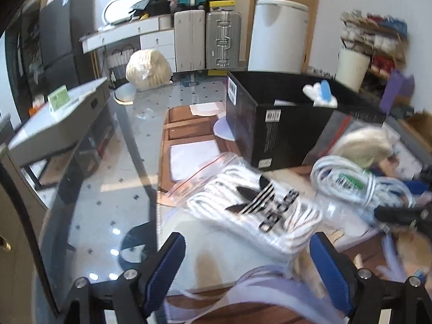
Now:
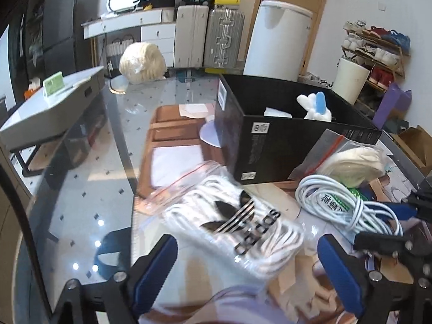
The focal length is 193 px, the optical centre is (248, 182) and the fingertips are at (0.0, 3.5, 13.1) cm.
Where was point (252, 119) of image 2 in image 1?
[264, 108]
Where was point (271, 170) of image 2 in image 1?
[285, 157]
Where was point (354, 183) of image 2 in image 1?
[364, 164]
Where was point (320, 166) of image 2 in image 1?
[331, 149]
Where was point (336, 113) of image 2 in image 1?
[341, 100]
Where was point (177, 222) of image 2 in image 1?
[202, 209]
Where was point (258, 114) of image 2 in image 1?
[270, 103]
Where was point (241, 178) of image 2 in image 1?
[258, 166]
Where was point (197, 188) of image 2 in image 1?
[218, 176]
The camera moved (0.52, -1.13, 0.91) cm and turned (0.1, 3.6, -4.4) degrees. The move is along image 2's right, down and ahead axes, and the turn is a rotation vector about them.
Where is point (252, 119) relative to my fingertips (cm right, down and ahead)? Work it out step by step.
In image 1: (264, 108)
Lens distortion: too large to triangulate
Depth: about 13.3 cm
Right of the camera: about 0.3 cm
Down from the camera: about -4.5 cm
Offset = (right, down, depth) - fingertips = (0.3, -4.5, 13.3) - (0.0, 3.5, 13.1) = (0.3, -8.0, 0.2) cm
Is that point where the fingertips would close? no
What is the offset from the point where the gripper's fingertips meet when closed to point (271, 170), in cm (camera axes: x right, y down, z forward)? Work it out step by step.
In image 1: (285, 157)
Lens distortion: too large to triangulate
Depth: about 18.1 cm
Right of the camera = (x - centre x) * depth / focal length = (271 - 248) * 18.1 / 193 = 2.2 cm
Down from the camera = (y - centre y) * depth / focal length = (170 - 182) * 18.1 / 193 = -1.1 cm
Offset = (right, down, depth) - fingertips = (2.2, -1.1, 18.1) - (0.0, 3.5, 13.1) = (2.2, -4.6, 5.0) cm
Is that point where the fingertips would close? no
